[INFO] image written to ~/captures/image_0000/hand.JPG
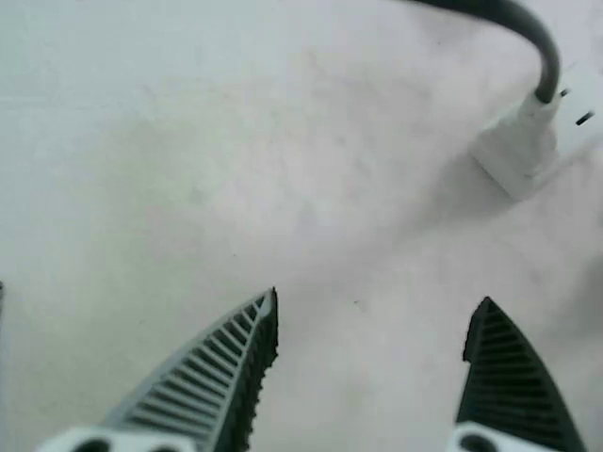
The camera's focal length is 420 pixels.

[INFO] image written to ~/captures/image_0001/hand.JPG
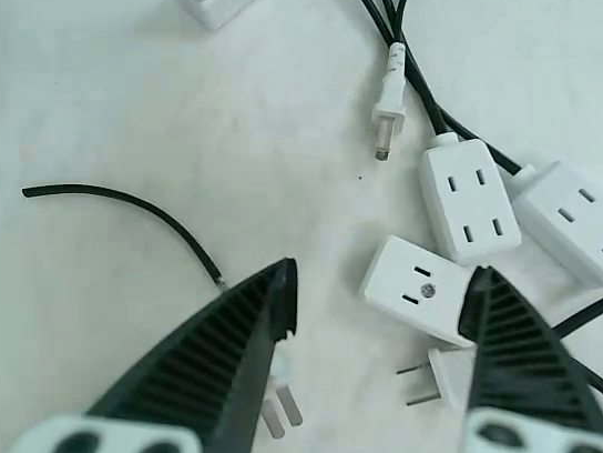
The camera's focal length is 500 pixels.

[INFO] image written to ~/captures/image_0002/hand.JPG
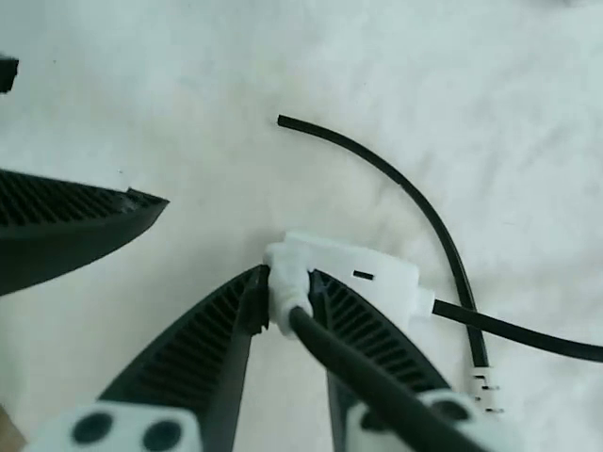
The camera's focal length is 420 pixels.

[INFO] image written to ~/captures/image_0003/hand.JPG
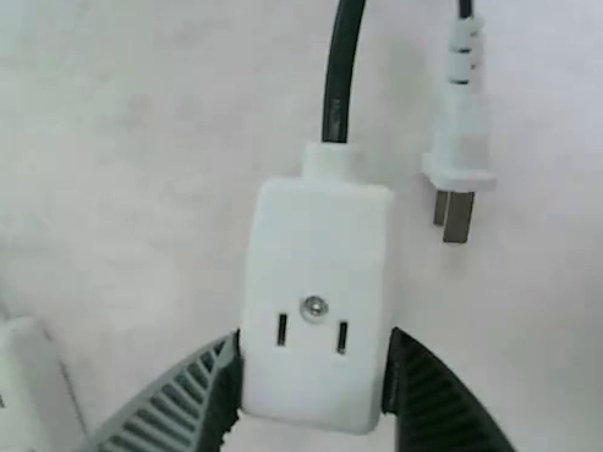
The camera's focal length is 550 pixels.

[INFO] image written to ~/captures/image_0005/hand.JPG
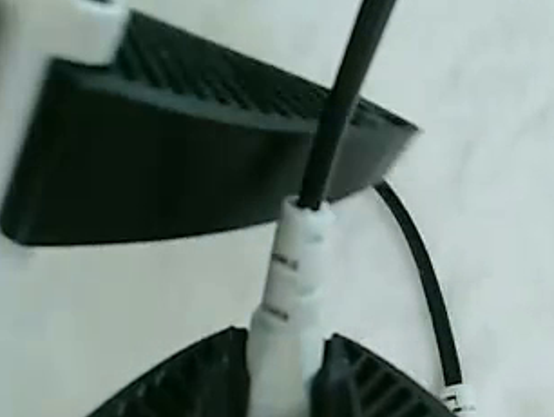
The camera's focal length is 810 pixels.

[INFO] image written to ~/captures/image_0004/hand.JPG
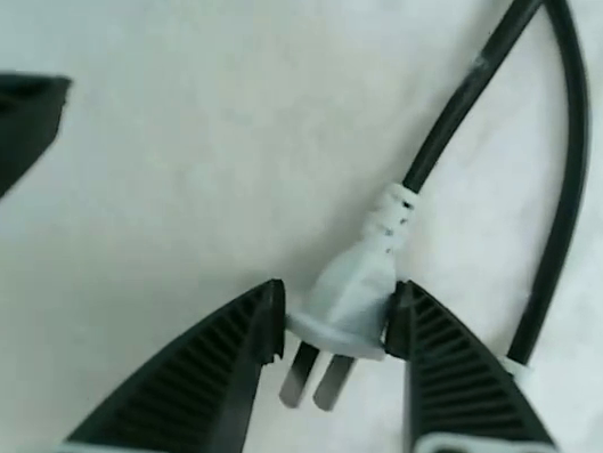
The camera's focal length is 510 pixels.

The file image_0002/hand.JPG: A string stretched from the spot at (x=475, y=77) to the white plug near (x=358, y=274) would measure 8.8 centimeters.
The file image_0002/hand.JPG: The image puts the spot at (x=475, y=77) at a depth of 16.1 centimeters.
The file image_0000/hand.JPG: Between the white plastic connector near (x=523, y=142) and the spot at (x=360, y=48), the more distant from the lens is the spot at (x=360, y=48).
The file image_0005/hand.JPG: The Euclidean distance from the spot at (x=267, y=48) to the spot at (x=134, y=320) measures 9.4 centimeters.
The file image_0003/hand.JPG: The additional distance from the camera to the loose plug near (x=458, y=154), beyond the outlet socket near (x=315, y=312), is 3.9 centimeters.
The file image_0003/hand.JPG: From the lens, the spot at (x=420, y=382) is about 10.6 centimeters away.
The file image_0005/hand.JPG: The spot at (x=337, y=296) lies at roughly 23.1 centimeters from the camera.
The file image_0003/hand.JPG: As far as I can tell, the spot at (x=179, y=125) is 15.6 centimeters from the camera.
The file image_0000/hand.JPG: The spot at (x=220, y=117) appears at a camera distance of 20.9 centimeters.
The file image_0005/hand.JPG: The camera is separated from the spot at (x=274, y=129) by 10.6 centimeters.
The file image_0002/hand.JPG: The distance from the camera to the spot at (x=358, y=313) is 11.2 centimeters.
